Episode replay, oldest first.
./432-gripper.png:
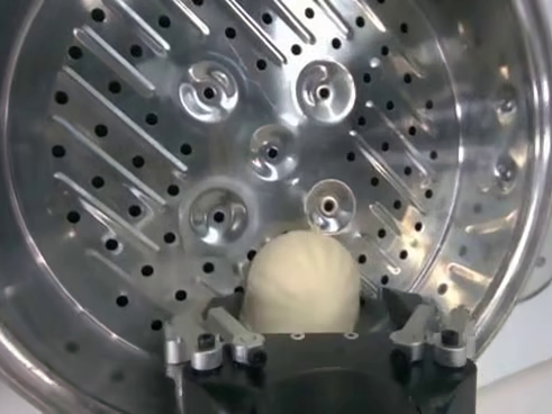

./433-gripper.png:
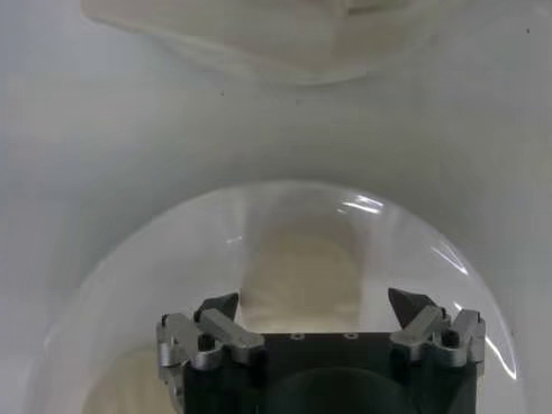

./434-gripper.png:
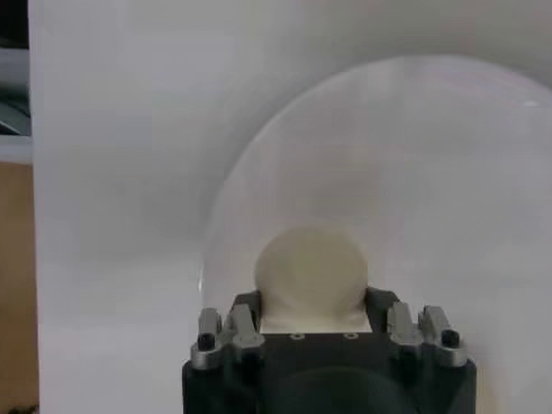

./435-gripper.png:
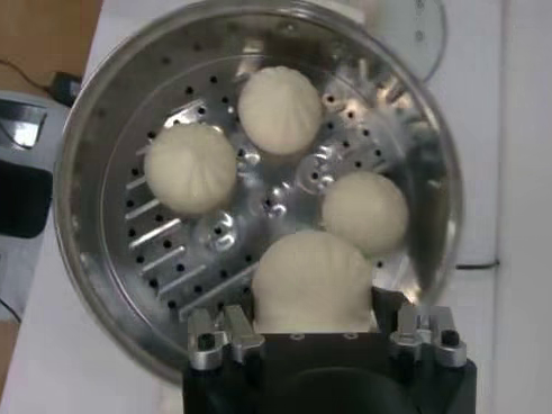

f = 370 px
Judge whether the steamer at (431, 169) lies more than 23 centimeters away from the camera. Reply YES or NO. YES
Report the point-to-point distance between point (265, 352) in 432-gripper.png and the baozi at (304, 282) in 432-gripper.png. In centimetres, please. approximately 7.1 centimeters
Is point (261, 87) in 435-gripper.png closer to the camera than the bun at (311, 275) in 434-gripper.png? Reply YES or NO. NO
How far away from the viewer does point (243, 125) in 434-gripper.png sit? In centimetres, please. approximately 26.5 centimeters
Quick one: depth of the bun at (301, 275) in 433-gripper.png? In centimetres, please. approximately 24.4 centimeters
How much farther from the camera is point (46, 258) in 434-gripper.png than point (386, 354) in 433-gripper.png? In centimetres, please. 12.2 centimeters
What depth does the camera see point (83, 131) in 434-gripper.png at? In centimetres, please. approximately 26.7 centimeters
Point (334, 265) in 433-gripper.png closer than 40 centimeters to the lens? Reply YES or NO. YES
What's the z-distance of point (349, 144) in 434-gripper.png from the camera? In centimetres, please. approximately 25.4 centimeters
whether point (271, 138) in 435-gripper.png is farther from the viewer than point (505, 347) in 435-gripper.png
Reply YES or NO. NO
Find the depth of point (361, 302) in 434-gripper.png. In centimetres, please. approximately 21.8 centimeters
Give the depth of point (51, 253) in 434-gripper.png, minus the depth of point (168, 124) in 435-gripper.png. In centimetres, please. -7.0 centimeters
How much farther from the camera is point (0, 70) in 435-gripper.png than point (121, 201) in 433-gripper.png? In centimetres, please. 99.3 centimeters
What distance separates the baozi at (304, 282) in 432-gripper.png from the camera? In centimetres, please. approximately 21.8 centimeters
